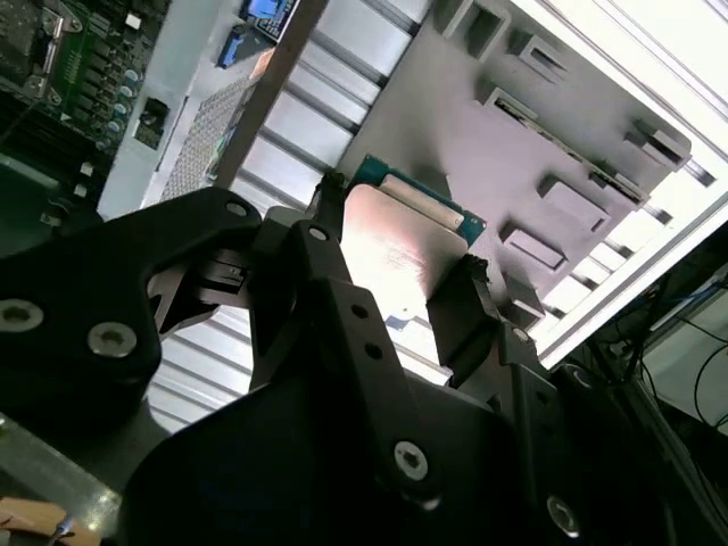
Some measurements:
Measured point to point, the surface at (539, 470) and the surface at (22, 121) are 40.5 centimeters apart.
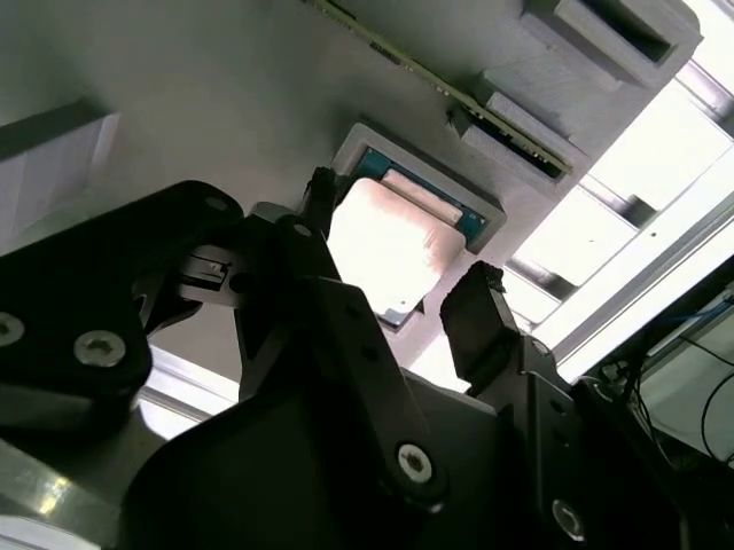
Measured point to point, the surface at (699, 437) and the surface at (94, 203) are 155.0 centimeters apart.
